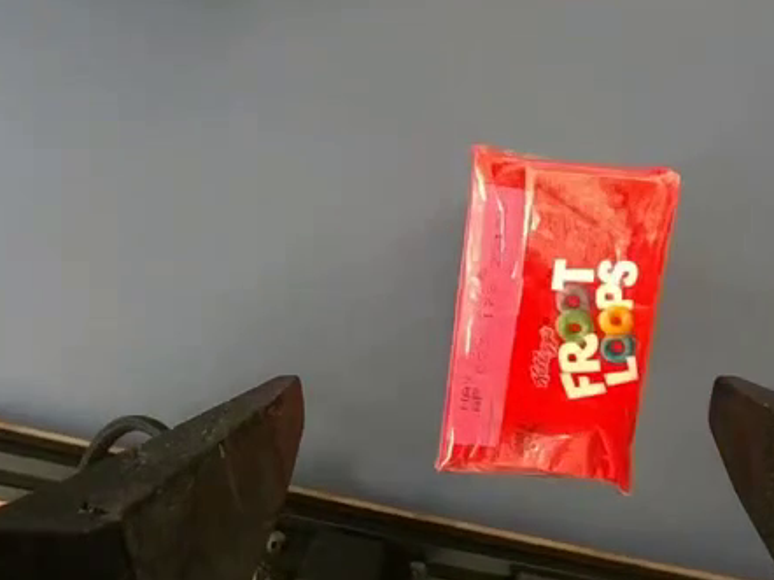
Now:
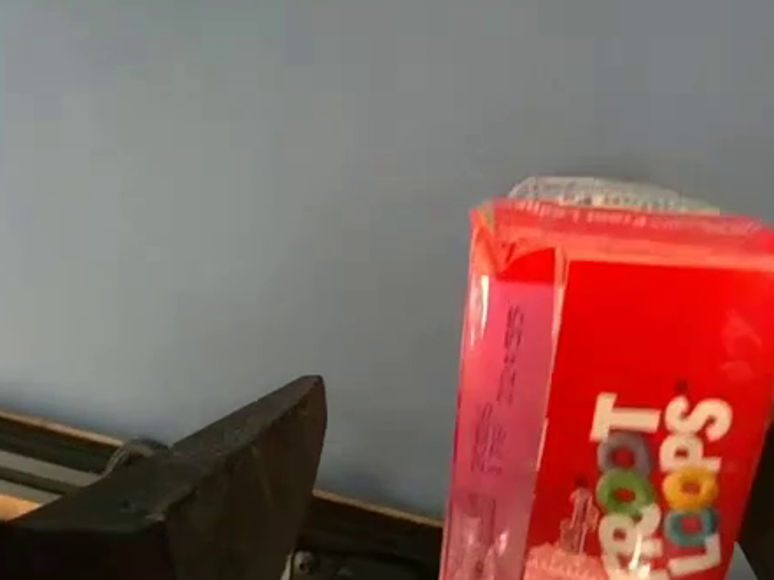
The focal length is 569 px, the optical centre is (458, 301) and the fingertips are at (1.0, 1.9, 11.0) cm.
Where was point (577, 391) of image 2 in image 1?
[542, 257]
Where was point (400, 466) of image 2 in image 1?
[366, 455]
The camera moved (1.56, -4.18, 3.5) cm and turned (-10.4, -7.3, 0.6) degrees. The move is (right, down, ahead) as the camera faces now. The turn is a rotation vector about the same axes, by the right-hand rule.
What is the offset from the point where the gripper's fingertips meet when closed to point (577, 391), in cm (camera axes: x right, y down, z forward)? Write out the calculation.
In image 1: (542, 257)
Lens distortion: small
Without the rotation = (542, 257) rotated by (10.4, 7.3, -0.6) degrees = (621, 146)
Shift in y = 146 - 391 = -245 px
Pixels from centre = 146 - 301 = -155 px
Depth = (focal length · move down - pixels from centre · move ahead) / shift = (569 · (-4.18) - (-155) · 3.5) / (-245) = (-2378.42 - (-542.5)) / (-245) = -1835.92 / (-245) = 7.5 cm
Right of the camera = (x - centre x) · depth / focal length = (577 - 458) · 7.5 / 569 = 1.6 cm
Down from the camera = (y - centre y) · depth / focal length = (391 - 301) · 7.5 / 569 = 1.2 cm
From the fingertips = (right, down, depth) - fingertips = (1.6, 1.2, 7.5) - (1.0, 1.9, 11.0) = (0.6, -0.7, -3.5) cm
Would the fingertips close on that exact spot? no
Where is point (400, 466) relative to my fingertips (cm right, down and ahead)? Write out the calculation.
In image 1: (366, 455)
Lens distortion: small
Without the rotation = (366, 455) rotated by (10.4, 7.3, -0.6) degrees = (442, 347)
Shift in y = 347 - 466 = -119 px
Pixels from centre = 347 - 301 = 46 px
Depth = (focal length · move down - pixels from centre · move ahead) / shift = (569 · (-4.18) - 46 · 3.5) / (-119) = (-2378.42 - 161) / (-119) = -2539.42 / (-119) = 21.3 cm
Right of the camera = (x - centre x) · depth / focal length = (400 - 458) · 21.3 / 569 = -2.2 cm
Down from the camera = (y - centre y) · depth / focal length = (466 - 301) · 21.3 / 569 = 6.2 cm
From the fingertips = (right, down, depth) - fingertips = (-2.2, 6.2, 21.3) - (1.0, 1.9, 11.0) = (-3.2, 4.3, 10.3) cm
Would the fingertips close on that exact spot? no
